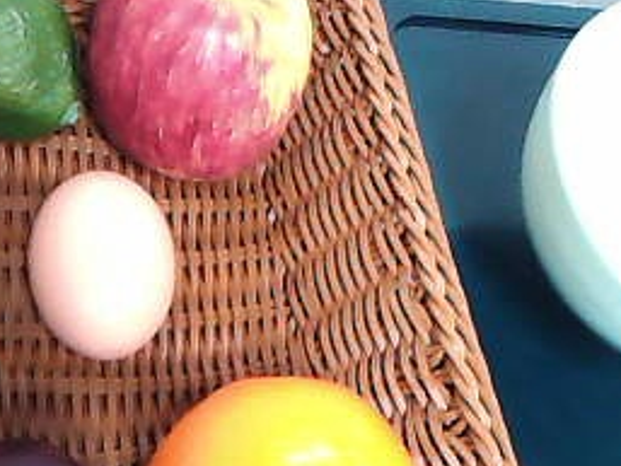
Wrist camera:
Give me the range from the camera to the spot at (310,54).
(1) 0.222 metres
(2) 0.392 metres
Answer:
(2) 0.392 metres
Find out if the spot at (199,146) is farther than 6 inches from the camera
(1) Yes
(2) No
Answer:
(1) Yes
